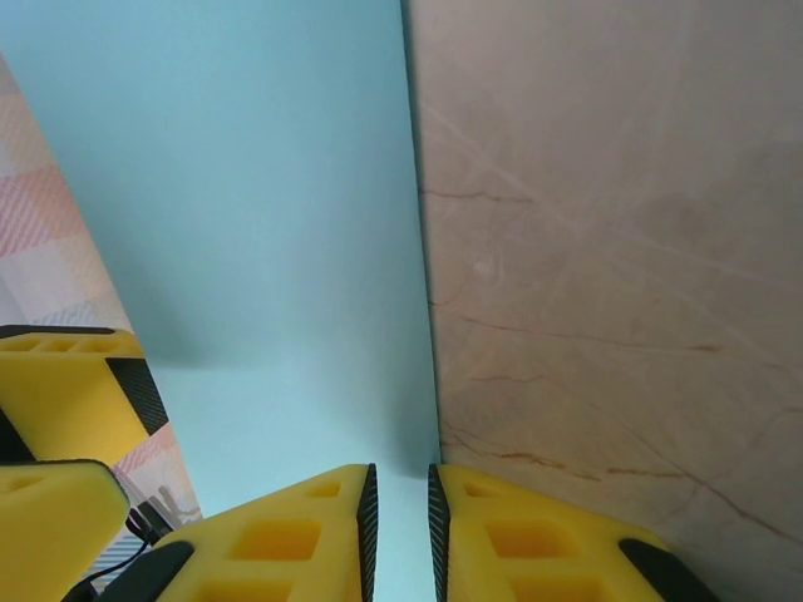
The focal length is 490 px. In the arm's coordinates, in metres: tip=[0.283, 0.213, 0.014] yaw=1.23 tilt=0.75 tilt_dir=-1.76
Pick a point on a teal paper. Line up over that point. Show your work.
Teal paper: pixel (230, 138)
Spot straight below the gripper: (418, 474)
Offset right in the picture ≈ -0.038 m
Offset up in the picture ≈ 0.059 m
Picture right, in the arm's axes = (cos(yaw), sin(yaw)) = (cos(1.23), sin(1.23)) = (0.334, 0.942)
Picture up, in the arm's axes = (-sin(yaw), cos(yaw)) = (-0.942, 0.334)
Move = offset right · picture right + offset up · picture up = -0.038 · (0.334, 0.942) + 0.059 · (-0.942, 0.334) = (-0.068, -0.016) m
New position = tip + move = (0.283, 0.213) + (-0.068, -0.016) = (0.215, 0.197) m
Distance to move = √((-0.068)² + (-0.016)²) = 0.070 m
Lined up to begin with (within 0.02 m)? 0.070 ≥ 0.02, so no
